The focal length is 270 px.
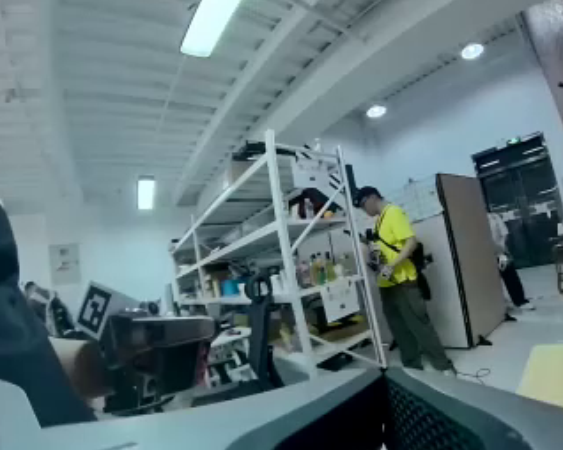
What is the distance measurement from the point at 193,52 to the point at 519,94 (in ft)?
21.08

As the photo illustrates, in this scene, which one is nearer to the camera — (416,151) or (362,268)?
(362,268)

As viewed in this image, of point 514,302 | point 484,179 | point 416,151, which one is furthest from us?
point 416,151

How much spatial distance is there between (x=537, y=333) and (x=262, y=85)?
11.823 ft

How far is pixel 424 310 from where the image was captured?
1.91m

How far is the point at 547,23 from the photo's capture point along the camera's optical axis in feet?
4.48

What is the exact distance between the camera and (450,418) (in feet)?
0.18

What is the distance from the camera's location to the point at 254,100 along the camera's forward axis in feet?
8.90

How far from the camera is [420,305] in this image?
191.2 cm

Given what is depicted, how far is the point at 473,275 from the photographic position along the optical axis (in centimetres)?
212.3

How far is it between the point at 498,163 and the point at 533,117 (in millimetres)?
1346

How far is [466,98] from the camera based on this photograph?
512.0 centimetres

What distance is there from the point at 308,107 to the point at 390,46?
2.856ft

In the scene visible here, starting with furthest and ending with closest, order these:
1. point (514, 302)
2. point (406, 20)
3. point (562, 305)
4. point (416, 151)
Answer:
point (416, 151) → point (514, 302) → point (562, 305) → point (406, 20)

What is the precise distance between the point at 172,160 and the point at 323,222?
274.8 cm

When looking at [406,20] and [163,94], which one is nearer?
[406,20]

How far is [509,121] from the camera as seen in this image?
14.113 feet

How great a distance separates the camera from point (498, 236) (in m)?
2.47

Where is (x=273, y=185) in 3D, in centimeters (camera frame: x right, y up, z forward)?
(-4.7, 21.7, 152.5)

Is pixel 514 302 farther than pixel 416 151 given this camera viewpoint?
No

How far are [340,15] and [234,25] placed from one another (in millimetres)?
785

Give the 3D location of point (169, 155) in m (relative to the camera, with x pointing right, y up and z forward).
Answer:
(-1.471, 0.881, 3.590)

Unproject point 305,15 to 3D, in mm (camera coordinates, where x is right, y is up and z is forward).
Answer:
(56, 1395, 1595)
